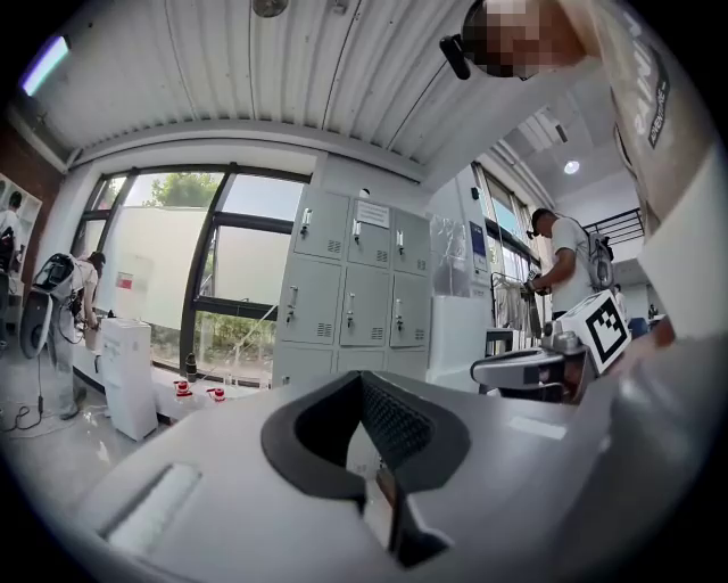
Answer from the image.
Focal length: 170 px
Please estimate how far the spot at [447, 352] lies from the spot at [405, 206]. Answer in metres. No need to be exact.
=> 1.49
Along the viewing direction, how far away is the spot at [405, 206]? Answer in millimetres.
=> 1728
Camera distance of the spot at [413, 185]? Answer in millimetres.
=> 1828
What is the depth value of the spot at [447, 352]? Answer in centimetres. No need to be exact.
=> 102
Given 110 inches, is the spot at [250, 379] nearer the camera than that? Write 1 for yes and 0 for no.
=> 1
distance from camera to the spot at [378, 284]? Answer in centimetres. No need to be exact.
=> 98
